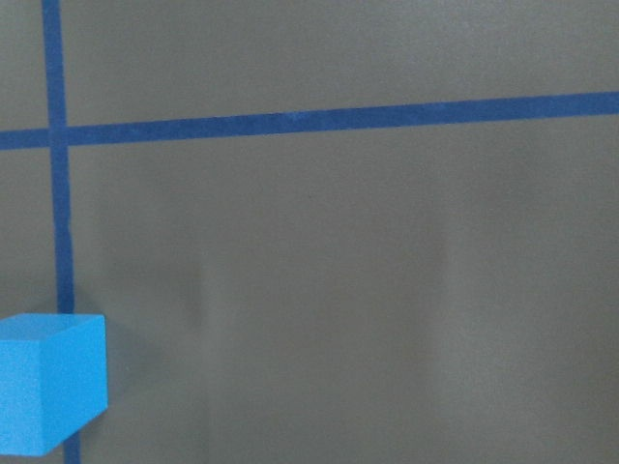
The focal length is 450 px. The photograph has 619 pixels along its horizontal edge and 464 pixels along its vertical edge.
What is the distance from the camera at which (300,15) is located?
21.4 cm

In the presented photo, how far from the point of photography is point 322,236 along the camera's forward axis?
0.218m

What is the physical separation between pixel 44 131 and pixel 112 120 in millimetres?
39

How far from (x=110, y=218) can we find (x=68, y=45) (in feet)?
0.301

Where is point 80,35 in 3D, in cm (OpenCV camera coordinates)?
(-11.7, -10.0, 22.8)

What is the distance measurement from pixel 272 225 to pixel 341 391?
8.9 centimetres

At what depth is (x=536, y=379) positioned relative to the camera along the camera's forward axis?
20.9 cm

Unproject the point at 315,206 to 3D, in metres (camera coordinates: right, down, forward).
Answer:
(0.003, -0.012, 0.218)

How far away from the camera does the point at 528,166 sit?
20.5 centimetres

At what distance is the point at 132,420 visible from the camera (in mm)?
235

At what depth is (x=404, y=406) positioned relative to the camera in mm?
217

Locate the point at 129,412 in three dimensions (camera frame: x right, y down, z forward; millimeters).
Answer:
(-95, 96, 235)

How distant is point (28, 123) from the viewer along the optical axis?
0.234m

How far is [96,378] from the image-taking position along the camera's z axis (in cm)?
22.7

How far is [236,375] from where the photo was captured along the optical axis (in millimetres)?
227

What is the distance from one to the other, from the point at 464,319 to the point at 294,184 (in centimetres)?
10.4

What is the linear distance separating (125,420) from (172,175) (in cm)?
13.2

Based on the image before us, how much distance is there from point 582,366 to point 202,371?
18.3 centimetres
